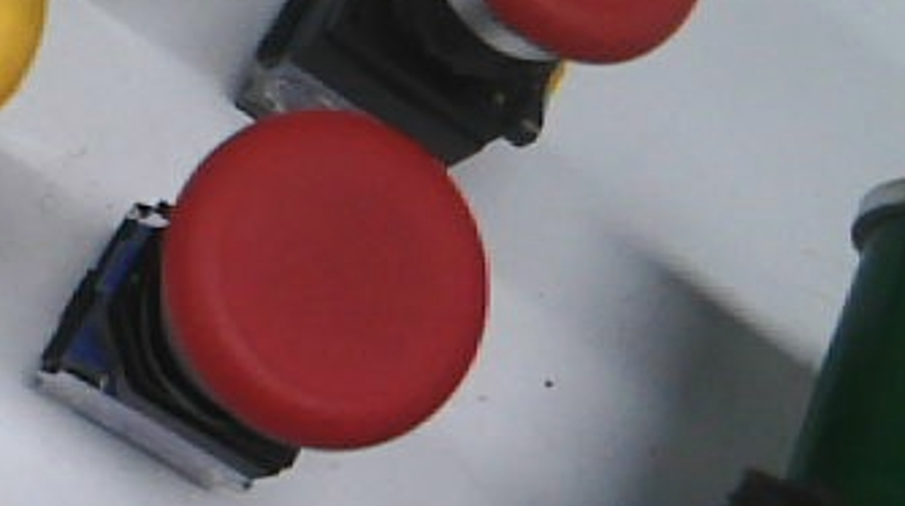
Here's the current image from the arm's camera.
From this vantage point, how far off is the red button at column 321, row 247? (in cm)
14.5
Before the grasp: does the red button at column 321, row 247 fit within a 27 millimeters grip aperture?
No.
